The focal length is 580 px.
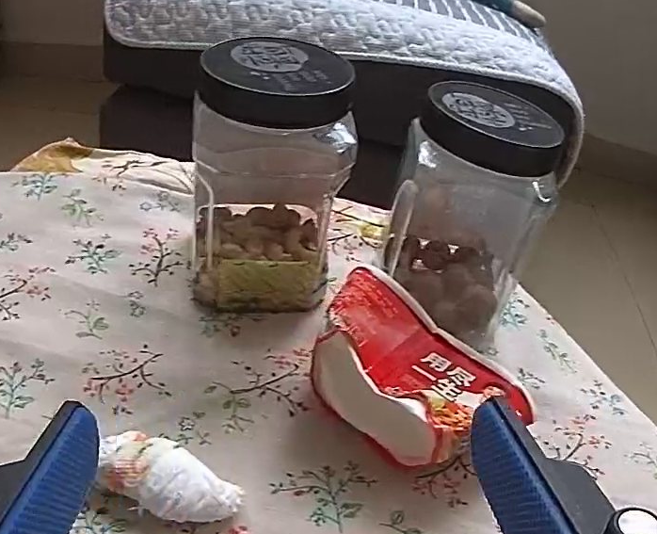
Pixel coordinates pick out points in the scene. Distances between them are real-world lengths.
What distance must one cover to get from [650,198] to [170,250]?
124.4 centimetres

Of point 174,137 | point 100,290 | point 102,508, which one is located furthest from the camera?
point 174,137

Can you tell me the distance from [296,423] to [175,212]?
21.2 centimetres

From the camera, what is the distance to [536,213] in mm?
344

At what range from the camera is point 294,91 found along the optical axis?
304mm

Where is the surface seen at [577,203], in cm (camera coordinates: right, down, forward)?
(53.7, -13.3, 116.7)

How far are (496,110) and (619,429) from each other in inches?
9.42

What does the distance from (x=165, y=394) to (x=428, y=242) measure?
18.7 centimetres

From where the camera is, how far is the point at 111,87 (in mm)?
1212

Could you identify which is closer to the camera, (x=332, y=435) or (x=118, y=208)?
(x=332, y=435)

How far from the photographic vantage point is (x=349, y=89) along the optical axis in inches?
12.81

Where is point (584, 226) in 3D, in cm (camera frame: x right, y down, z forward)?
(52.2, -8.0, 110.0)

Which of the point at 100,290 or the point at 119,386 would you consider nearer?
the point at 119,386

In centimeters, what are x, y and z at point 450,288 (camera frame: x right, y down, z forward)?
(8.1, 1.4, 38.2)

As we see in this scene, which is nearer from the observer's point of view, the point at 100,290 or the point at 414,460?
the point at 414,460

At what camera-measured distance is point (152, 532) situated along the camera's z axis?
0.266m

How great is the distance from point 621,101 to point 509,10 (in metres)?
0.637

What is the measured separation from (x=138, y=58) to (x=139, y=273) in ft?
1.130

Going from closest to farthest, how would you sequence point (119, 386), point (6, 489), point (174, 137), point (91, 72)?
point (6, 489)
point (119, 386)
point (174, 137)
point (91, 72)

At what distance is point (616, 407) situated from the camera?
39.3cm

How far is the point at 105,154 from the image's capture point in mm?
507

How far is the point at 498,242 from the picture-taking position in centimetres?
35.5

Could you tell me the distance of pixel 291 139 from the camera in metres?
0.316
